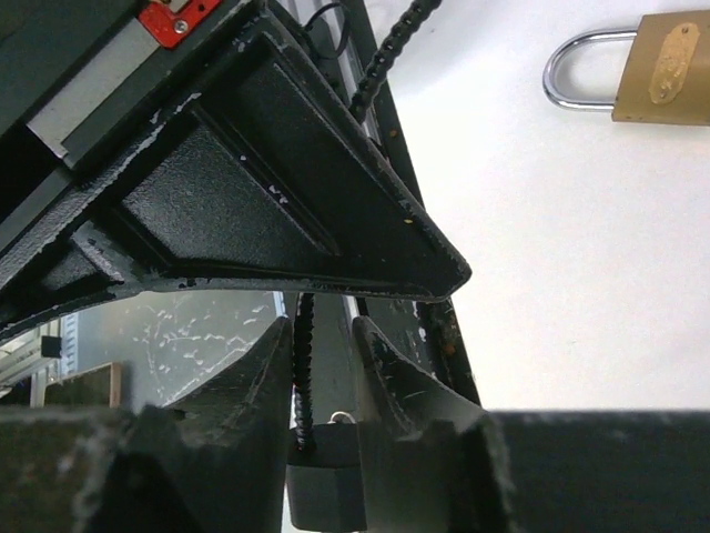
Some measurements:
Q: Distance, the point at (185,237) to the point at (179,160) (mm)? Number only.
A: 18
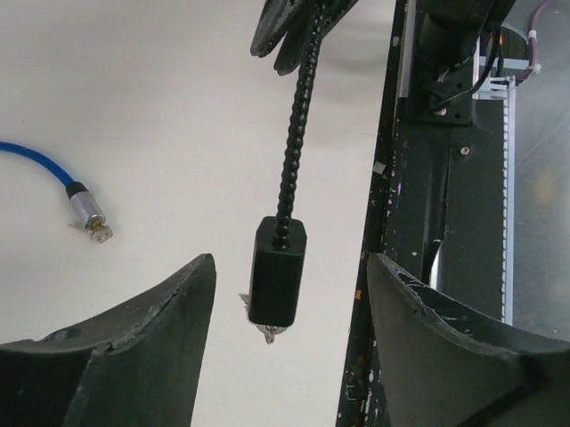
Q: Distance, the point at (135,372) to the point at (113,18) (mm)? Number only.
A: 599
